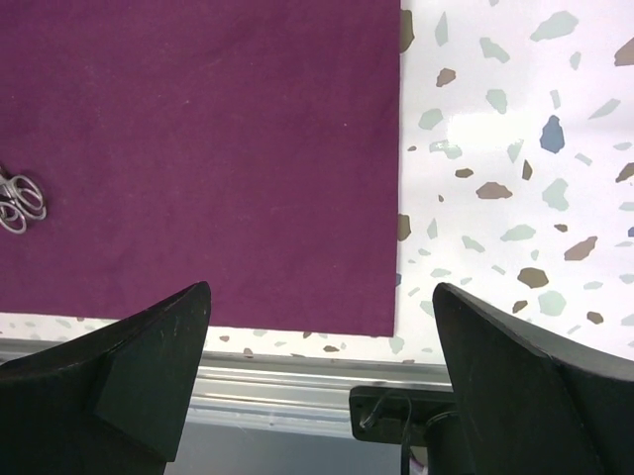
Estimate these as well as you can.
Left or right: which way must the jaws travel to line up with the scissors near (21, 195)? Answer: Left.
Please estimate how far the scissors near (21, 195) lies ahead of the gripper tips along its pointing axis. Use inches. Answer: About 5.5 inches.
